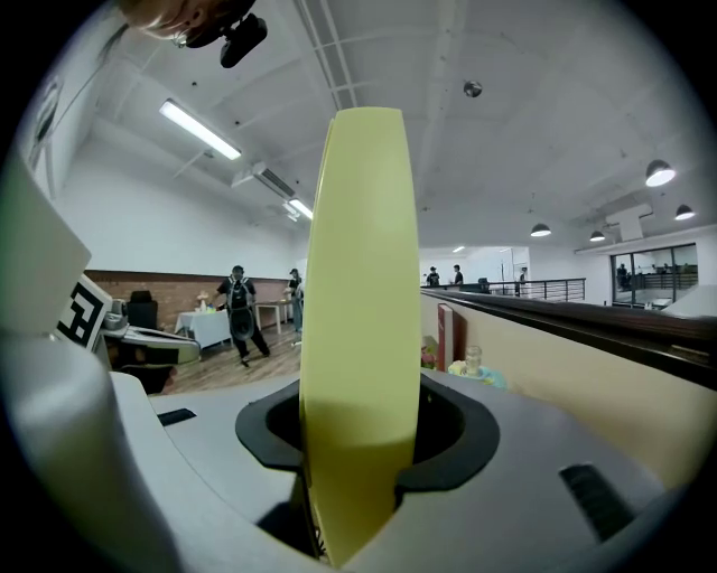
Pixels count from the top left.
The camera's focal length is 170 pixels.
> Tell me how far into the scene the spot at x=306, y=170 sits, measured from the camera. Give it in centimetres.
291.9
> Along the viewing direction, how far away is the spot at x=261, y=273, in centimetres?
407.3
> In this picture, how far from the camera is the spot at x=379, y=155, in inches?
2.8
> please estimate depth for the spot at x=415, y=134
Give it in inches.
90.8
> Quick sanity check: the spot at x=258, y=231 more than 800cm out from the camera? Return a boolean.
False
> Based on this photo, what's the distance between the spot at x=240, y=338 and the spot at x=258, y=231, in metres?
2.966
